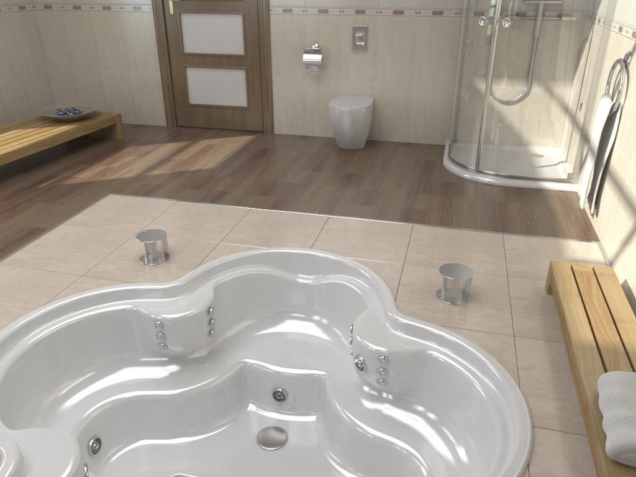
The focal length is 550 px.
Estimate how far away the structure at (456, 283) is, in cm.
247.2
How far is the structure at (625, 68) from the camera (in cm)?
291.0
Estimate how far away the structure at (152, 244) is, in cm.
280.6
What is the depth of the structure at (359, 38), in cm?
446.9
